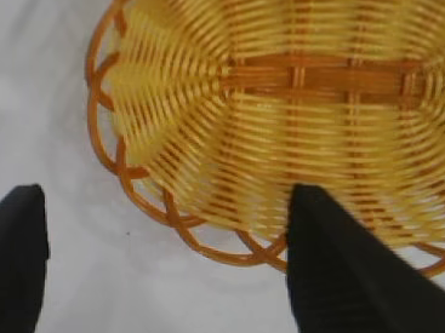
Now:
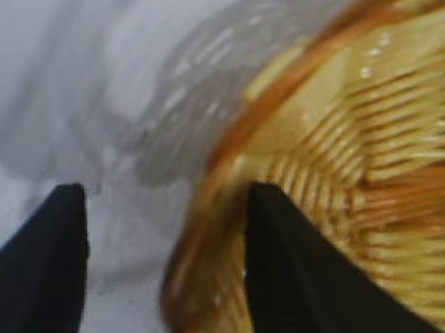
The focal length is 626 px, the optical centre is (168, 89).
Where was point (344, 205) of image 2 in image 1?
[217, 72]
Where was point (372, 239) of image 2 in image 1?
[238, 96]
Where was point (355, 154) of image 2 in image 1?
[224, 40]
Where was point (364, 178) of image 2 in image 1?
[229, 58]
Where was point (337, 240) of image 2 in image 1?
[214, 96]
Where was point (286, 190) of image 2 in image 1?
[177, 56]
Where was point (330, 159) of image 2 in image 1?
[205, 40]
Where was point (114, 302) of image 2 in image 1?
[84, 149]
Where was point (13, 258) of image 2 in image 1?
on the gripper
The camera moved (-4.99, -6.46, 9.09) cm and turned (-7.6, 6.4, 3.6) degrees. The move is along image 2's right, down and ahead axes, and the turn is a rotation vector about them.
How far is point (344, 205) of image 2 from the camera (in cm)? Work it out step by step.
Same point in image 1: (217, 72)
Lens distortion: small
Without the rotation = (217, 72) rotated by (7.6, -6.4, -3.6) degrees = (143, -13)
Shift in y = -13 - 205 = -218 px
Pixels from centre = -13 - 89 = -102 px
Depth = (focal length * move down - pixels from centre * move ahead) / shift = (626 * (-6.46) - (-102) * 9.09) / (-218) = (-4043.96 - (-927.18)) / (-218) = -3116.78 / (-218) = 14.3 cm
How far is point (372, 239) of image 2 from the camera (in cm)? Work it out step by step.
Same point in image 1: (238, 96)
Lens distortion: small
Without the rotation = (238, 96) rotated by (7.6, -6.4, -3.6) degrees = (166, 11)
Shift in y = 11 - 239 = -228 px
Pixels from centre = 11 - 89 = -78 px
Depth = (focal length * move down - pixels from centre * move ahead) / shift = (626 * (-6.46) - (-78) * 9.09) / (-228) = (-4043.96 - (-709.02)) / (-228) = -3334.94 / (-228) = 14.6 cm
